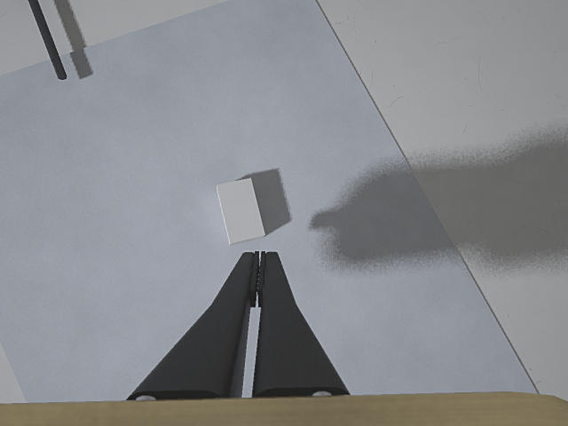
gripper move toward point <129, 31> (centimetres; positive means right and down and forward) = -7.6, -10.0, +8.6
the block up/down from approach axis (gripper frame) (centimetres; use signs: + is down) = -1.2
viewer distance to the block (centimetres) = 18.2
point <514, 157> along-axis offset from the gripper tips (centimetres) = 8.6
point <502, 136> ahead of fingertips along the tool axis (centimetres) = 9.3
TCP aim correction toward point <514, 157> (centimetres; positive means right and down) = +16.2, -2.7
